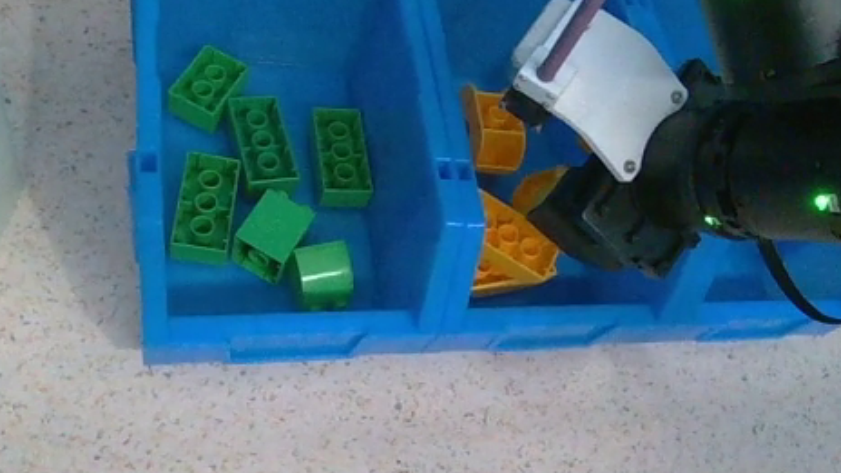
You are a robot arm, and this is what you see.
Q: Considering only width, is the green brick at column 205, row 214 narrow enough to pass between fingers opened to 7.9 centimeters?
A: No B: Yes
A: B
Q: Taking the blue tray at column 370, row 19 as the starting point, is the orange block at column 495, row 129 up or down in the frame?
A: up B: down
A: B
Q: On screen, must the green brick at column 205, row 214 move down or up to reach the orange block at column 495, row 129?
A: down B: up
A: B
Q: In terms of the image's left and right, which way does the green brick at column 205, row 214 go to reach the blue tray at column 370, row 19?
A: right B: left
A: A
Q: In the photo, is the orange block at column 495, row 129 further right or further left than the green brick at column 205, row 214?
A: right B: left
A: A
